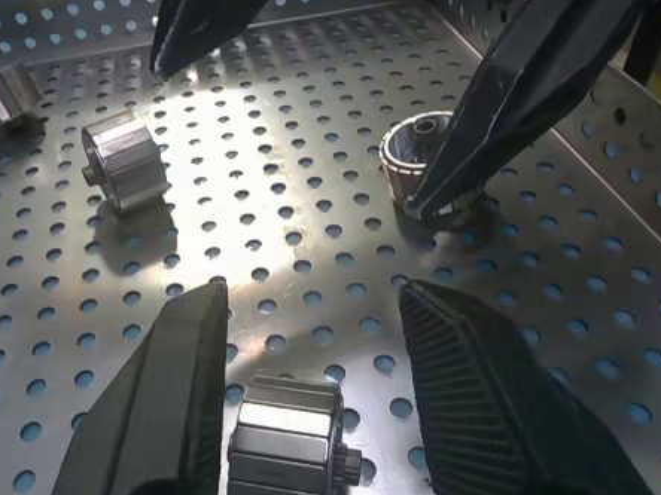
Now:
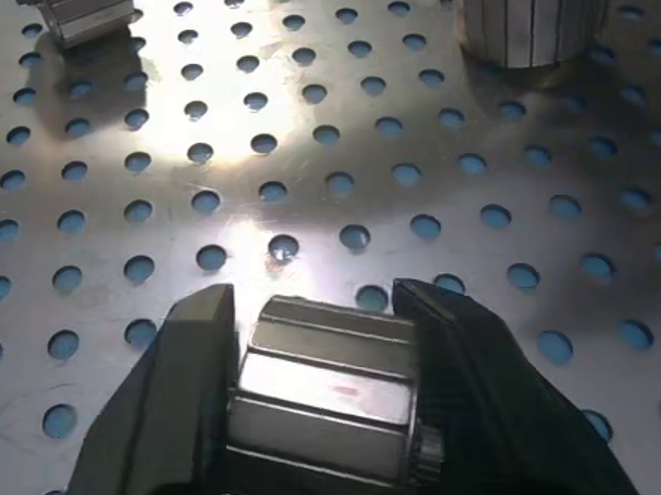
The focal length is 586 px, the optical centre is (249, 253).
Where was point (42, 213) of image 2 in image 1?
[111, 327]
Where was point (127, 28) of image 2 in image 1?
[162, 197]
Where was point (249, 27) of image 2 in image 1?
[247, 193]
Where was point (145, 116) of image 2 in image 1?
[177, 258]
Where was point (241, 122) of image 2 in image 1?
[244, 260]
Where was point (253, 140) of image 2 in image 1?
[253, 272]
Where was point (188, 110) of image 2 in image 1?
[207, 253]
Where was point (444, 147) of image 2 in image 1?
[381, 271]
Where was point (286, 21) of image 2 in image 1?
[273, 187]
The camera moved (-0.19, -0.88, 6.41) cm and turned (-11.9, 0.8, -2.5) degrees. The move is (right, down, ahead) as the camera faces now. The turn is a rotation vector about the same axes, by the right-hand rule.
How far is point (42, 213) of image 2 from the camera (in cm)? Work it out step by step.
Match in image 1: (111, 327)
Lens distortion: small
Without the rotation = (111, 327) rotated by (11.9, -0.8, 2.5) degrees = (102, 199)
Shift in x = 102 - 42 = 60 px
Pixels from centre = 102 - 249 = -147 px
Depth = (focal length · move right - pixels from centre · move ahead) / shift = (586 · (-0.19) - (-147) · 6.41) / 60 = (-111.34 - (-942.27)) / 60 = 830.93 / 60 = 13.8 cm
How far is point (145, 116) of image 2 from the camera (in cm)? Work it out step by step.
Match in image 1: (177, 258)
Lens distortion: small
Without the rotation = (177, 258) rotated by (11.9, -0.8, 2.5) degrees = (170, 131)
Shift in x = 170 - 145 = 25 px
Pixels from centre = 170 - 249 = -79 px
Depth = (focal length · move right - pixels from centre · move ahead) / shift = (586 · (-0.19) - (-79) · 6.41) / 25 = (-111.34 - (-506.39)) / 25 = 395.05 / 25 = 15.8 cm
